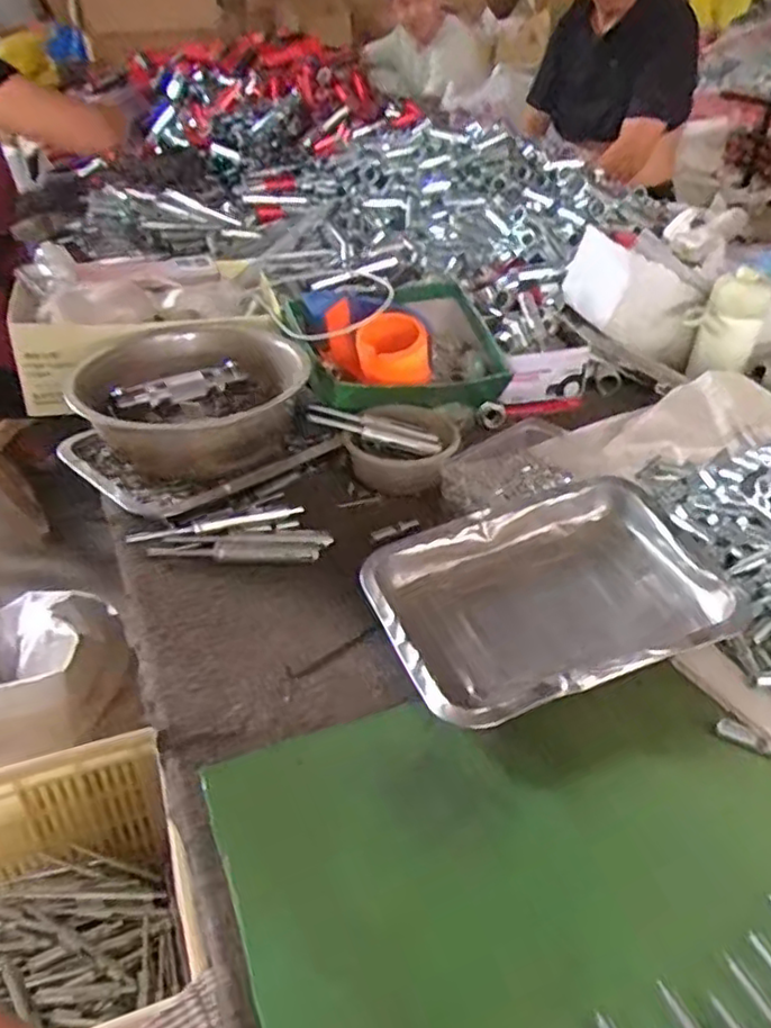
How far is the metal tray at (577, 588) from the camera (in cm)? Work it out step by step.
Endpoints: (395, 653), (687, 543)
True size ~ 24.5 cm
Apparent size = sqrt((687 - 395)**2 + (653 - 543)**2) = 312 px
Focal length ~ 730 px
Depth = focal length * true size / apparent size = 730 * 24.5 / 312 = 57.3 cm
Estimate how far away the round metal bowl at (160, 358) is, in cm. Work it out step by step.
Endpoints: (66, 387), (305, 387)
True size ~ 24.3 cm
Apparent size = 305 - 66 = 239 px
Depth = focal length * true size / apparent size = 730 * 24.3 / 239 = 74.2 cm
